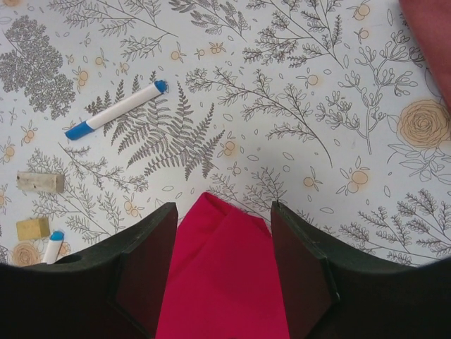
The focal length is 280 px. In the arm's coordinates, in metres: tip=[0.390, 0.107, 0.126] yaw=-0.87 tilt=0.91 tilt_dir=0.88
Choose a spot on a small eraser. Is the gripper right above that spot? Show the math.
Small eraser: at (29, 181)
Where the gripper would land: (252, 195)
Error right in the image ≈ -0.247 m
Error up in the image ≈ 0.012 m
Image right, in the arm's axes = (cos(yaw), sin(yaw)) = (cos(-0.87), sin(-0.87)) = (0.645, -0.764)
Image up, in the arm's axes = (-sin(yaw), cos(yaw)) = (0.764, 0.645)
Move = error right · image right + error up · image up = -0.247 · (0.645, -0.764) + 0.012 · (0.764, 0.645) = (-0.150, 0.196) m
Goal = tip + move = (0.390, 0.107) + (-0.150, 0.196) = (0.240, 0.303) m
Length of the move = √((-0.150)² + 0.196²) = 0.247 m
Lined up (within 0.02 m)? 0.247 ≥ 0.02, so no
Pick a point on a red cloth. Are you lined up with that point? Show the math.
Red cloth: at (223, 293)
Where the gripper would land: (252, 195)
Error right in the image ≈ -0.025 m
Error up in the image ≈ -0.087 m
Image right, in the arm's axes = (cos(yaw), sin(yaw)) = (cos(-0.87), sin(-0.87)) = (0.645, -0.764)
Image up, in the arm's axes = (-sin(yaw), cos(yaw)) = (0.764, 0.645)
Move = error right · image right + error up · image up = -0.025 · (0.645, -0.764) + (-0.087) · (0.764, 0.645) = (-0.083, -0.037) m
Goal = tip + move = (0.390, 0.107) + (-0.083, -0.037) = (0.307, 0.070) m
Length of the move = √((-0.083)² + (-0.037)²) = 0.091 m
Lined up (within 0.02 m)? 0.091 ≥ 0.02, so no
